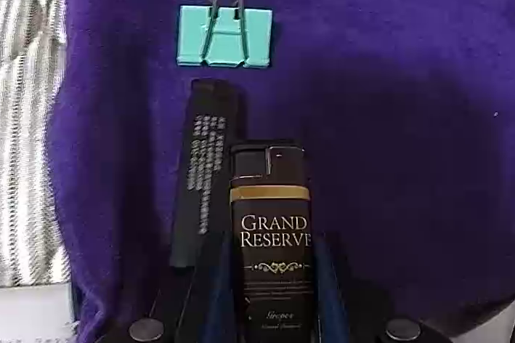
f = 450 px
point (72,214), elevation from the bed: 38 mm
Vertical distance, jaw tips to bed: 42 mm
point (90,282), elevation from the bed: 42 mm
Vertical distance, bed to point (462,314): 0 mm
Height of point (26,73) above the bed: 0 mm
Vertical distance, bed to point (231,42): 16 mm
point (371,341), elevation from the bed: 89 mm
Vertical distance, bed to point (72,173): 37 mm
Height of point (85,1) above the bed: 35 mm
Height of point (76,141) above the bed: 36 mm
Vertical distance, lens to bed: 171 mm
